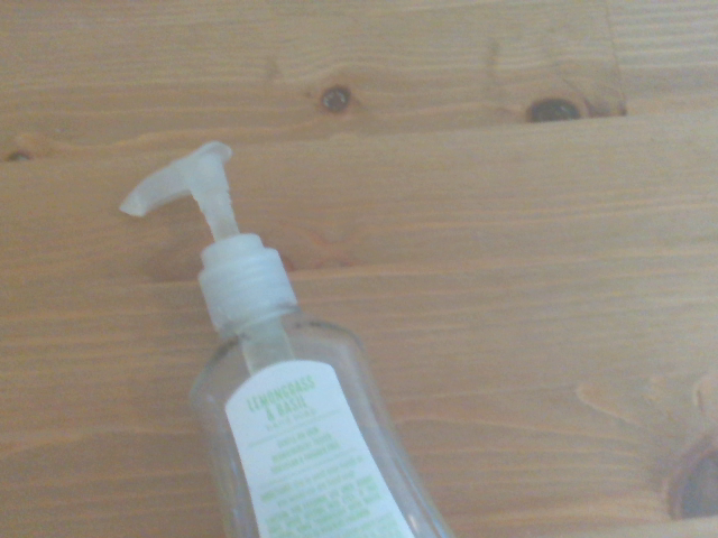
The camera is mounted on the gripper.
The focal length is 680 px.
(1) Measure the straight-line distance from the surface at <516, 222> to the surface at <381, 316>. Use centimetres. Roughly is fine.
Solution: 6
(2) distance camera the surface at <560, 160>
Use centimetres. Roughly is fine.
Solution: 23
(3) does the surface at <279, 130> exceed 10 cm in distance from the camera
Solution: yes
